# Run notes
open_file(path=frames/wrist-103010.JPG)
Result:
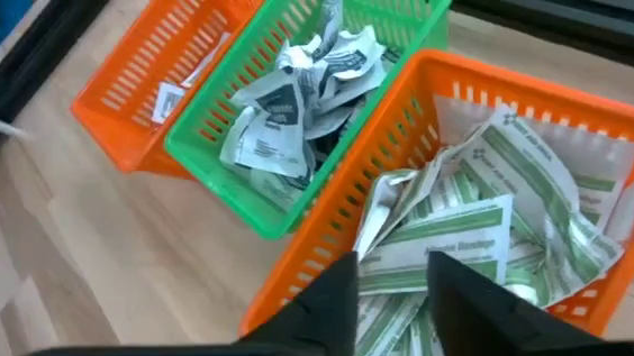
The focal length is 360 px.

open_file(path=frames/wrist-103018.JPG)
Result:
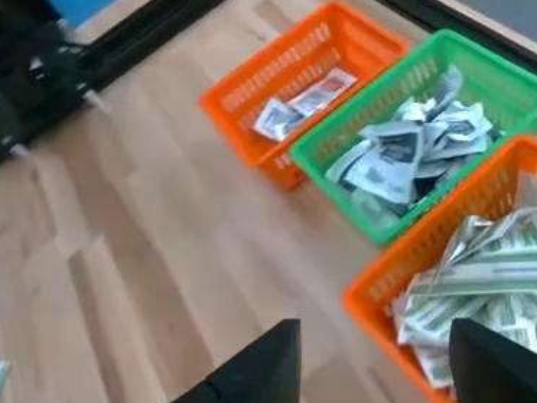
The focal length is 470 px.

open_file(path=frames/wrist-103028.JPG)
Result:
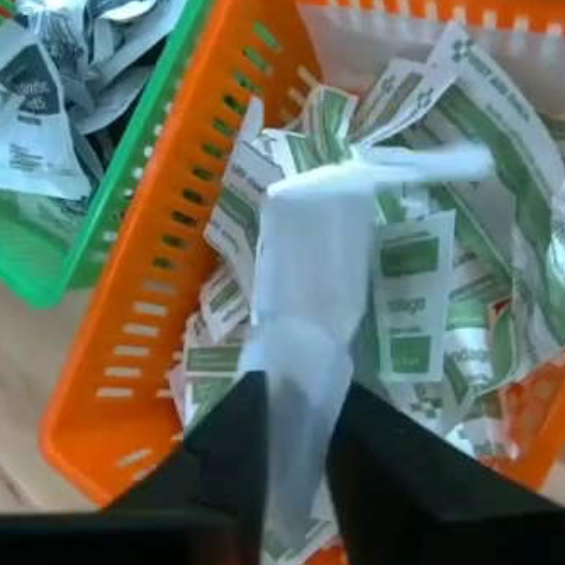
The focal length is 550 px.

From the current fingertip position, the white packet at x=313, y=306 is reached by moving 2 millimeters to the right, 18 millimeters up and 1 millimeter forward.
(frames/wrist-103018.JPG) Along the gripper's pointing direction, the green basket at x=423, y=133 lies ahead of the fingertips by 210 millimeters.
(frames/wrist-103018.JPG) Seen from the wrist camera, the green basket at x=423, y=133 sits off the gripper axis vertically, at 24 millimeters up.
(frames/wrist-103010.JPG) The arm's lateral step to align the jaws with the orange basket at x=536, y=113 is 60 millimeters to the right.
